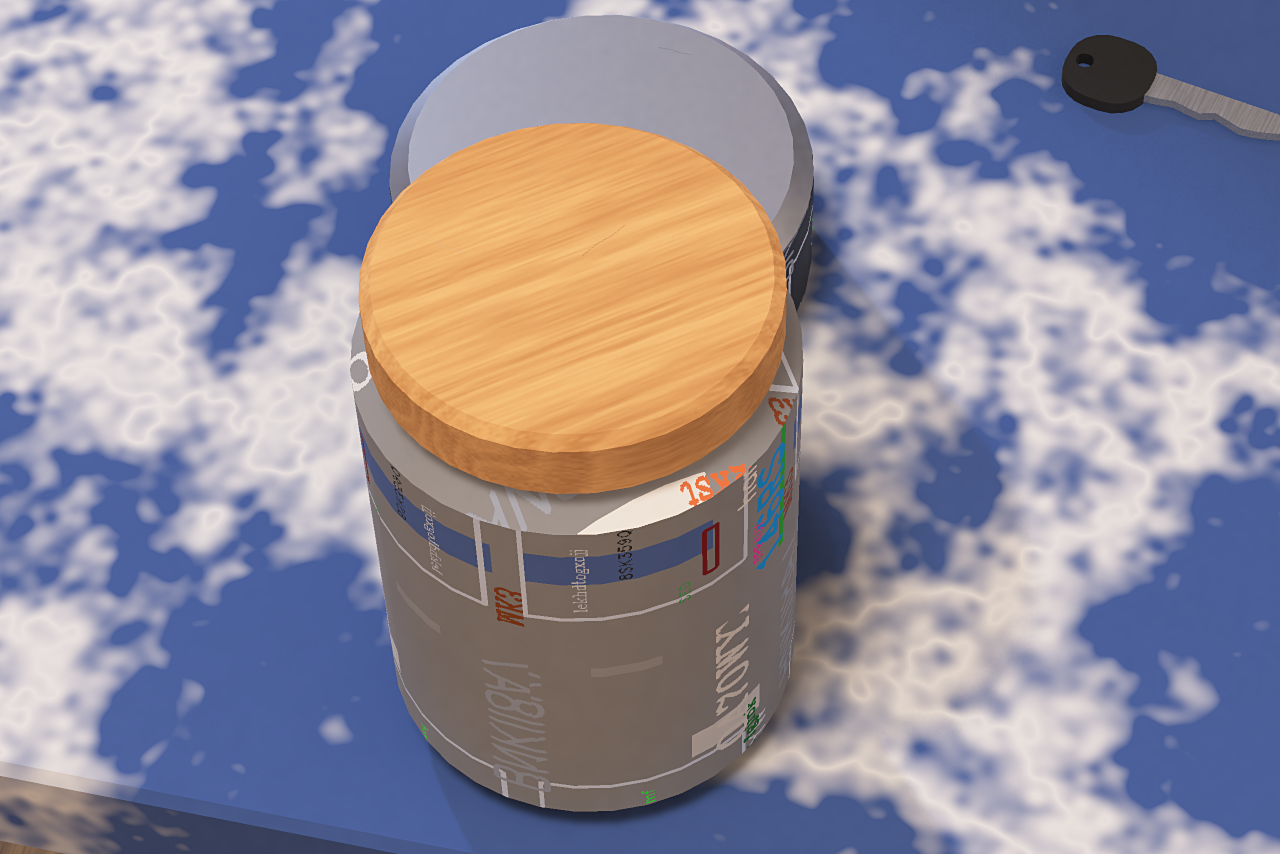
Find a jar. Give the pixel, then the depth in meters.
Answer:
[582,461], 0.493 meters

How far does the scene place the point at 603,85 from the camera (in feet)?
2.103

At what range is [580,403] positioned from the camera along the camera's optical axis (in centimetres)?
49.4

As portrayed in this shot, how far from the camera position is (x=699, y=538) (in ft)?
1.686

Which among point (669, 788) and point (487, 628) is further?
point (669, 788)

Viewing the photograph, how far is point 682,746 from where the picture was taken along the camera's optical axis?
561 mm

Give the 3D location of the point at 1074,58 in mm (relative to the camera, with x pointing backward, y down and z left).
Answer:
(-687, -80, -94)

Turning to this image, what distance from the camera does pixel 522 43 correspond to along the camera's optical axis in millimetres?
649

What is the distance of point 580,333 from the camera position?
1.648 feet

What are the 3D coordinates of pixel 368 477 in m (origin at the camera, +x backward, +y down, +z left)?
(-0.535, 0.009, 0.046)

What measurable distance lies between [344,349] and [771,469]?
0.501ft

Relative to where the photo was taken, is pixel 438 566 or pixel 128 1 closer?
pixel 438 566

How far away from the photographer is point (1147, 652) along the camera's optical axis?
59.7cm

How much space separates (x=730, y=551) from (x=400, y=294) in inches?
2.75

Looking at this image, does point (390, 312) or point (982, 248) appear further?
point (982, 248)

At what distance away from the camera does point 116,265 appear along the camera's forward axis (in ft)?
2.168

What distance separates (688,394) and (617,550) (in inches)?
1.20

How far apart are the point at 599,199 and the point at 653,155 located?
0.013 metres
